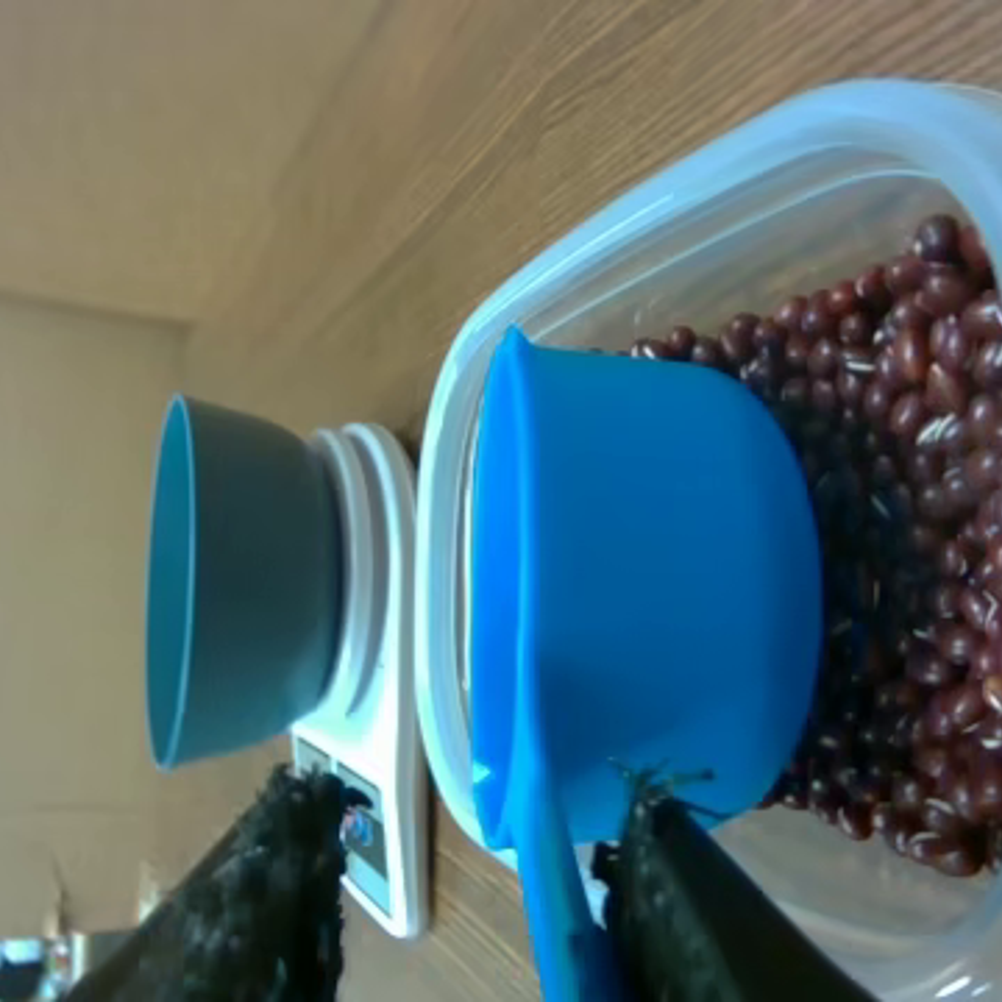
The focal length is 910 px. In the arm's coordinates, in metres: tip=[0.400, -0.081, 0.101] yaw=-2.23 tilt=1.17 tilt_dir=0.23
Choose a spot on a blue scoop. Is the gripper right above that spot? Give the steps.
Blue scoop: at (647, 588)
Going straight down, the gripper lands at: (932, 787)
Gap right in the image ≈ 0.003 m
Gap up in the image ≈ 0.026 m
Image right, in the arm's axes = (cos(yaw), sin(yaw)) = (cos(-2.23), sin(-2.23)) = (-0.612, -0.790)
Image up, in the arm's axes = (-sin(yaw), cos(yaw)) = (0.790, -0.612)
Move = gap right × image right + gap up × image up = 0.003 × (-0.612, -0.790) + 0.026 × (0.790, -0.612) = (0.019, -0.018) m
Goal = tip + move = (0.400, -0.081) + (0.019, -0.018) = (0.419, -0.099) m
Distance to move = √(0.019² + (-0.018)²) = 0.026 m
Lined up (within 0.02 m)? 0.026 ≥ 0.02, so no
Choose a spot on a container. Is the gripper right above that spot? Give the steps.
Container: at (789, 207)
Going straight down, the gripper lands at: (932, 787)
Gap right in the image ≈ 0.004 m
Gap up in the image ≈ 0.081 m
Image right, in the arm's axes = (cos(yaw), sin(yaw)) = (cos(-2.23), sin(-2.23)) = (-0.612, -0.790)
Image up, in the arm's axes = (-sin(yaw), cos(yaw)) = (0.790, -0.612)
Move = gap right × image right + gap up × image up = 0.004 × (-0.612, -0.790) + 0.081 × (0.790, -0.612) = (0.062, -0.053) m
Goal = tip + move = (0.400, -0.081) + (0.062, -0.053) = (0.462, -0.134) m
Distance to move = √(0.062² + (-0.053)²) = 0.082 m
Lined up (within 0.02 m)? 0.082 ≥ 0.02, so no
